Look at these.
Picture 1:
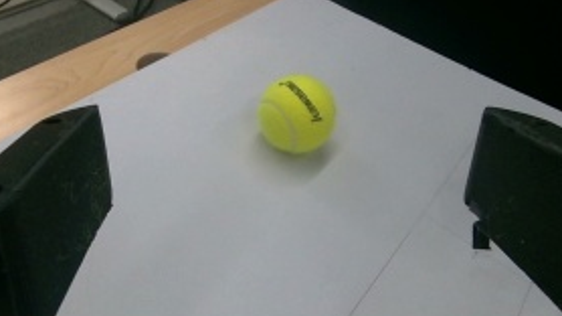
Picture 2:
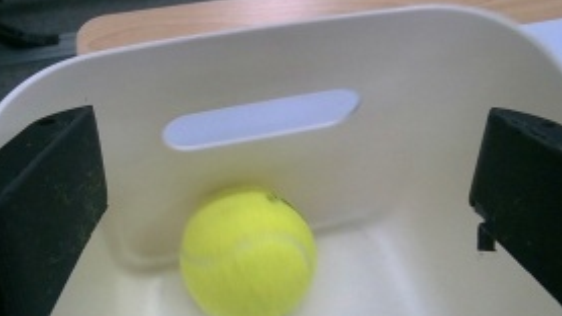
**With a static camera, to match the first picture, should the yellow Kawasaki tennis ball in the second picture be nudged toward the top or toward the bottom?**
toward the top

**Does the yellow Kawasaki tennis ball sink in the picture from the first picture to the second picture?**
yes

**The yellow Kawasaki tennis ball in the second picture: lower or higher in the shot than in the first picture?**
lower

